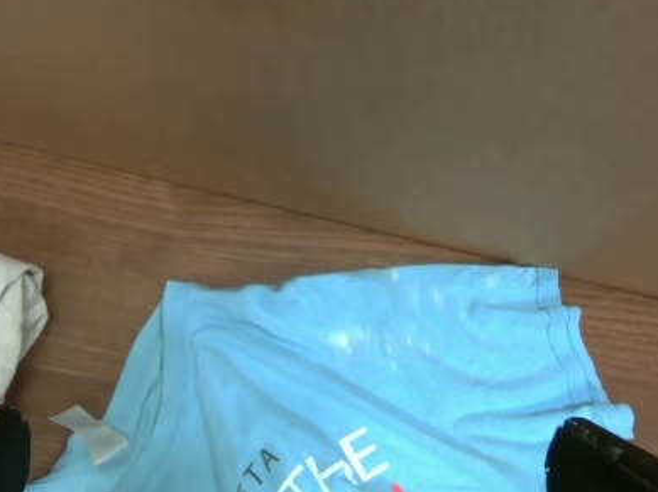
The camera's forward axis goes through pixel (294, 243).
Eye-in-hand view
<question>Where does the white tag lie, in centimetres, relative to the point between the gripper's closed fingertips? Use camera axes x right, y up, z forward.</question>
<answer>(-13.0, -10.0, 27.8)</answer>
